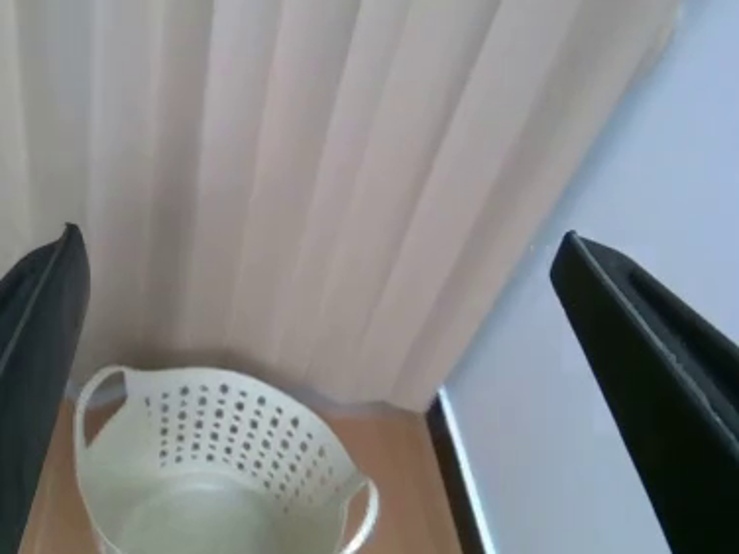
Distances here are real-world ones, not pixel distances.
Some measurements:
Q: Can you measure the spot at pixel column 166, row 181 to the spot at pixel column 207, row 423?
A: My estimate is 45.2 cm.
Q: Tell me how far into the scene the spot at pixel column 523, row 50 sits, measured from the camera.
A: About 95.9 cm from the camera.
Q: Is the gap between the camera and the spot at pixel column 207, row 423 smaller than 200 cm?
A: yes
